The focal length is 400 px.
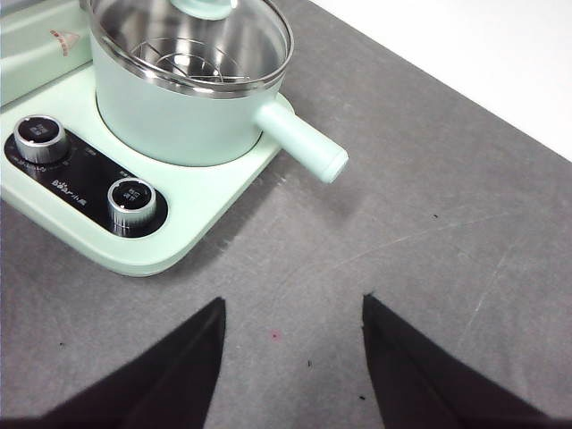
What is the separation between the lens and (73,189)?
301 millimetres

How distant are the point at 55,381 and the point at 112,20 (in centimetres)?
27.4

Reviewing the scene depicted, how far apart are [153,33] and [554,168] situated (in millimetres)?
609

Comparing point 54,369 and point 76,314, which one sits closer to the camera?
point 54,369

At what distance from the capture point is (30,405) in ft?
0.883

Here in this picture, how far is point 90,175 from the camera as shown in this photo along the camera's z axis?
31.1 cm

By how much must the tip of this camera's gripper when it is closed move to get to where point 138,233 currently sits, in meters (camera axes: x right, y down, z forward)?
(-0.115, -0.014, 0.176)

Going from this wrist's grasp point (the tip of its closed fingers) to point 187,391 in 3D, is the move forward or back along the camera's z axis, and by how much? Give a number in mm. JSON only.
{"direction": "back", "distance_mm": 34}

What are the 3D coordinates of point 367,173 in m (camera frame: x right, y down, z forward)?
(0.092, -0.049, 0.497)

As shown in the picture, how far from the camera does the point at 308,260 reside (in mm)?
402

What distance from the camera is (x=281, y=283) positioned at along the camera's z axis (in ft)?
1.243

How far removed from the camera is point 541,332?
44.6 cm

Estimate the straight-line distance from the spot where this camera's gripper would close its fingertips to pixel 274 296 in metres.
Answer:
0.252

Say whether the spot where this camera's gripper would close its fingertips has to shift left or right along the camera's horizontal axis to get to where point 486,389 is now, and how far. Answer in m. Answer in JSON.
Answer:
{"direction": "right", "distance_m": 0.034}

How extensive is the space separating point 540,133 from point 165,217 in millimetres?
628

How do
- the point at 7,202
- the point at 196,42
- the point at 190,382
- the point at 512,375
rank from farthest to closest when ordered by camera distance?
the point at 512,375 > the point at 196,42 > the point at 7,202 > the point at 190,382

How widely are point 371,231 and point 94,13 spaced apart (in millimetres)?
323

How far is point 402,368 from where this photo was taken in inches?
3.42

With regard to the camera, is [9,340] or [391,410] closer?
[391,410]

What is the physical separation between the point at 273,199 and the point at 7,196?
0.231m

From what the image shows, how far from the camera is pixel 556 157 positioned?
656mm

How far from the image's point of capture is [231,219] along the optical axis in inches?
15.71

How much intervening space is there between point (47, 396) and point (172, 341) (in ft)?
0.819

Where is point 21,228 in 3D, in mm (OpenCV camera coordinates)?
(-222, 12, 330)

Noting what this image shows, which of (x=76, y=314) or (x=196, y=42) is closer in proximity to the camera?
(x=76, y=314)

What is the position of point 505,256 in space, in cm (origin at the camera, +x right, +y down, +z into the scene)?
(25.8, 5.3, 49.3)

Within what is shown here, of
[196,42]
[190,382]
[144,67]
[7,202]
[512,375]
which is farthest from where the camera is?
[512,375]
